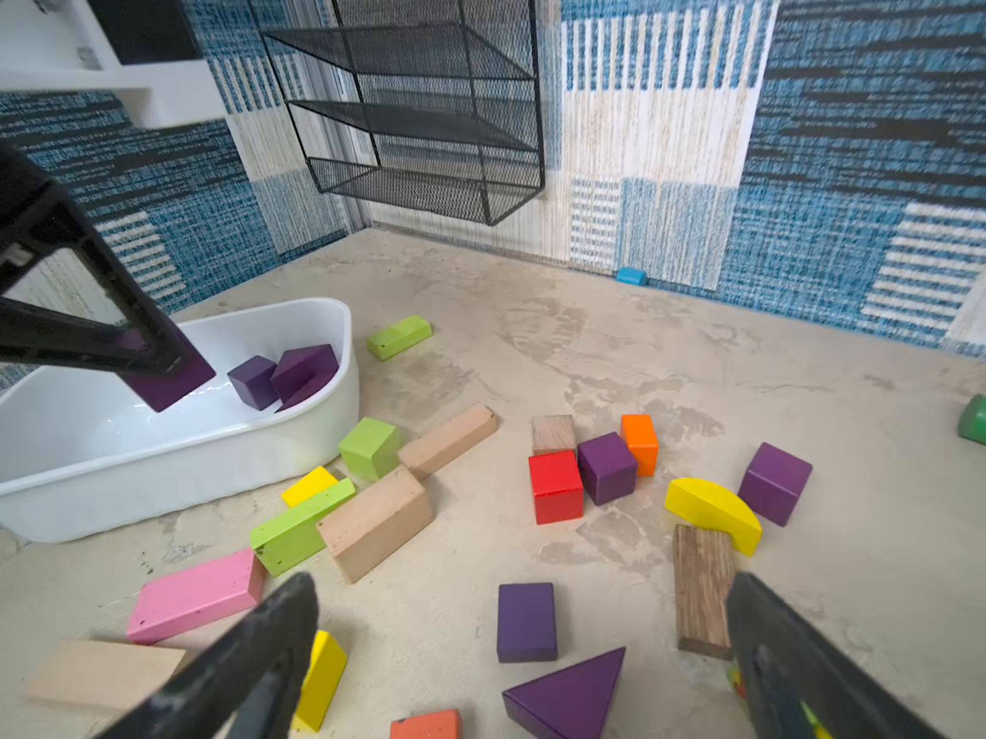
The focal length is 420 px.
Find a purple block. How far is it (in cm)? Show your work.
Pixel: (524, 600)
Endpoints: (498, 623), (555, 621)
Size in pixels = sqrt((555 - 498)^2 + (623 - 621)^2) = 57 px
True size ≈ 2.9 cm
Depth = focal length * true size / size in pixels = 420 * 2.9 / 57 = 21.4 cm
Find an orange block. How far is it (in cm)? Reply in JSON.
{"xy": [639, 436], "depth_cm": 28.3}
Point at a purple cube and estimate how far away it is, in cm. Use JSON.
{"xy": [775, 476], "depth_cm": 25.0}
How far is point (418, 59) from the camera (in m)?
0.539
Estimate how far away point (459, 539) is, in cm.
26.6
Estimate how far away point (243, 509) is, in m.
0.296
